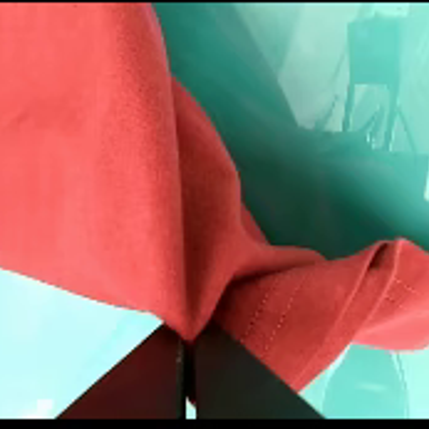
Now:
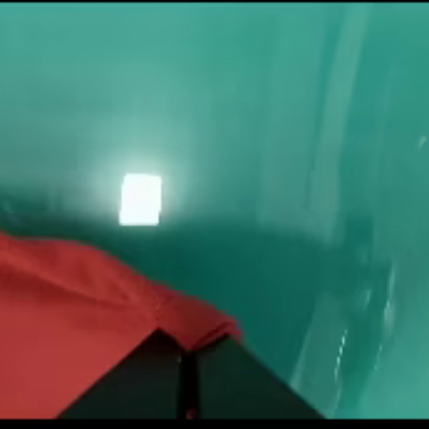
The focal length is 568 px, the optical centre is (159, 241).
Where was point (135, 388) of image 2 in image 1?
on the gripper
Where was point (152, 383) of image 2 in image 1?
on the gripper
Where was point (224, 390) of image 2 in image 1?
on the gripper
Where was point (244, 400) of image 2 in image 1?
on the gripper
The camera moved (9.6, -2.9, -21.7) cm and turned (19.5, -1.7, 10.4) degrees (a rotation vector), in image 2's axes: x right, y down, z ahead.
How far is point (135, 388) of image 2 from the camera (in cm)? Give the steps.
In image 1: it moves with the camera, so can't triangulate
Depth by eye ≈ 11.6 cm
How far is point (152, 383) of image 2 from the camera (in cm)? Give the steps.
In image 1: it moves with the camera, so can't triangulate
Depth by eye ≈ 11.8 cm
